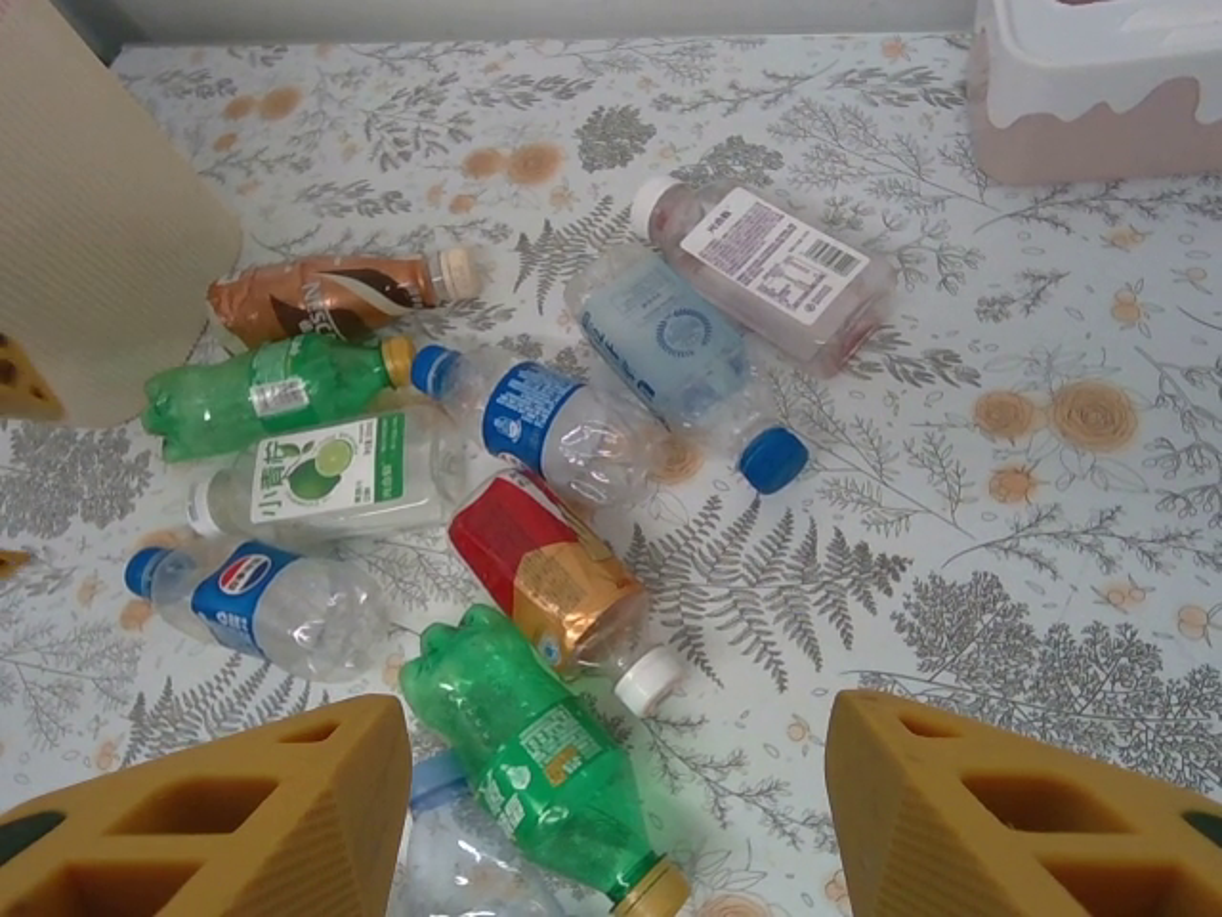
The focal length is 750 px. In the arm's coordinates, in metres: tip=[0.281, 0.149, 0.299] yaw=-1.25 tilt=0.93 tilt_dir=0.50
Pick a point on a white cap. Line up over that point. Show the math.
White cap: at (655, 677)
Spot straight below the gripper: (762, 795)
Error right in the image ≈ -0.040 m
Error up in the image ≈ 0.048 m
Image right, in the arm's axes = (cos(yaw), sin(yaw)) = (cos(-1.25), sin(-1.25)) = (0.315, -0.949)
Image up, in the arm's axes = (-sin(yaw), cos(yaw)) = (0.949, 0.315)
Move = error right · image right + error up · image up = -0.040 · (0.315, -0.949) + 0.048 · (0.949, 0.315) = (0.033, 0.053) m
New position = tip + move = (0.281, 0.149) + (0.033, 0.053) = (0.314, 0.202) m
Length of the move = √(0.033² + 0.053²) = 0.062 m
Already lined up (within 0.02 m)? 0.062 ≥ 0.02, so no
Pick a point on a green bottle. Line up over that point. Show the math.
Green bottle: at (548, 772)
Spot straight below the gripper: (762, 795)
Error right in the image ≈ -0.082 m
Error up in the image ≈ 0.008 m
Image right, in the arm's axes = (cos(yaw), sin(yaw)) = (cos(-1.25), sin(-1.25)) = (0.315, -0.949)
Image up, in the arm's axes = (-sin(yaw), cos(yaw)) = (0.949, 0.315)
Move = error right · image right + error up · image up = -0.082 · (0.315, -0.949) + 0.008 · (0.949, 0.315) = (-0.018, 0.080) m
New position = tip + move = (0.281, 0.149) + (-0.018, 0.080) = (0.263, 0.229) m
Length of the move = √((-0.018)² + 0.080²) = 0.082 m
Already lined up (within 0.02 m)? 0.082 ≥ 0.02, so no
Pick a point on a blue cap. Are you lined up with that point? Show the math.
Blue cap: at (774, 457)
Spot straight below the gripper: (762, 795)
Error right in the image ≈ 0.022 m
Error up in the image ≈ 0.149 m
Image right, in the arm's axes = (cos(yaw), sin(yaw)) = (cos(-1.25), sin(-1.25)) = (0.315, -0.949)
Image up, in the arm's axes = (-sin(yaw), cos(yaw)) = (0.949, 0.315)
Move = error right · image right + error up · image up = 0.022 · (0.315, -0.949) + 0.149 · (0.949, 0.315) = (0.148, 0.026) m
New position = tip + move = (0.281, 0.149) + (0.148, 0.026) = (0.429, 0.175) m
Length of the move = √(0.148² + 0.026²) = 0.150 m
Lined up (within 0.02 m)? 0.150 ≥ 0.02, so no
